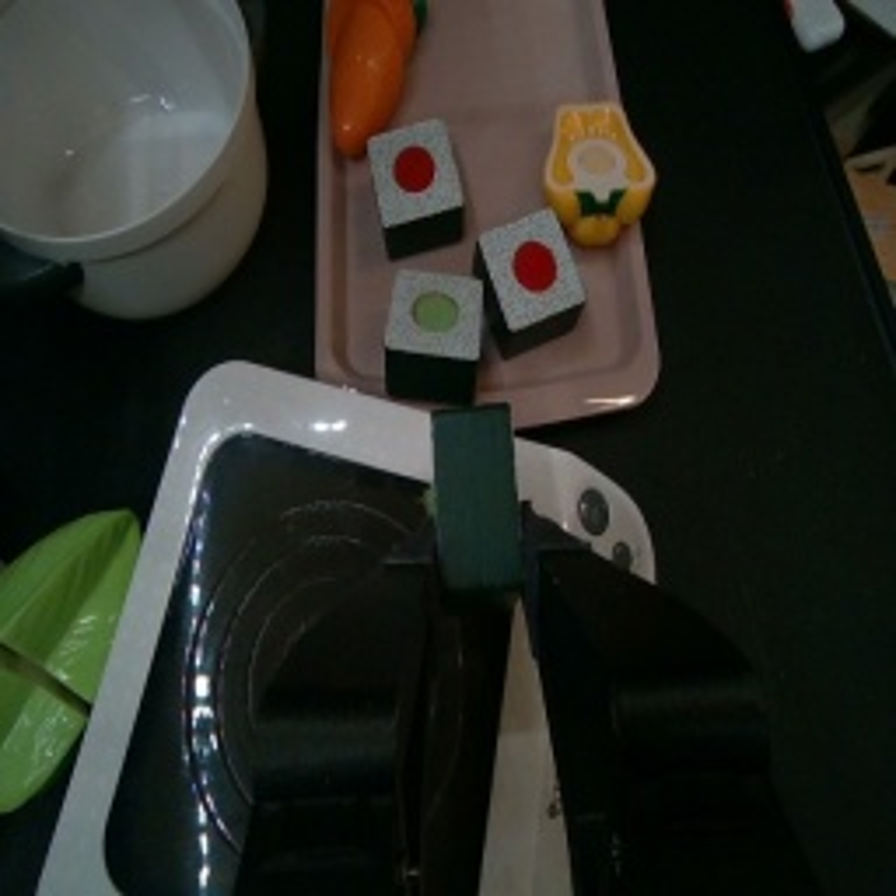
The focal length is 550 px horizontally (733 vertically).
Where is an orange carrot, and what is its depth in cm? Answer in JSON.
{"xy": [369, 54], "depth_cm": 27.3}
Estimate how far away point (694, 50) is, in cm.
31.3
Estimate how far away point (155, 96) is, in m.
0.280
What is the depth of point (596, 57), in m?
0.300
